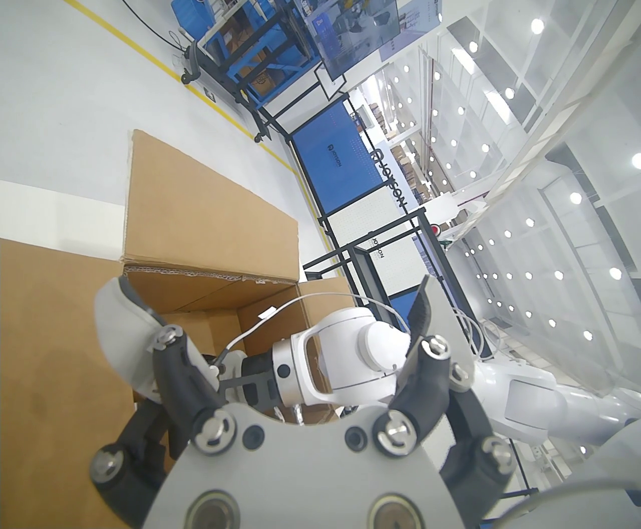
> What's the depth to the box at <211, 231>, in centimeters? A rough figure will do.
The camera is 27cm from the box at <211, 231>.
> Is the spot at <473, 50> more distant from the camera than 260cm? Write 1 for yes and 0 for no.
1
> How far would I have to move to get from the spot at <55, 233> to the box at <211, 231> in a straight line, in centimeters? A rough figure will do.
They're about 20cm apart.
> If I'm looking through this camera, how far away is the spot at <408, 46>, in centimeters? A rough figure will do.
I'd say 301cm.
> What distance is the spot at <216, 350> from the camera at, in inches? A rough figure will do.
17in or so.
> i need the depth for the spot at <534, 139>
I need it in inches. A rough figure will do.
The camera is 133in from the spot at <534, 139>.
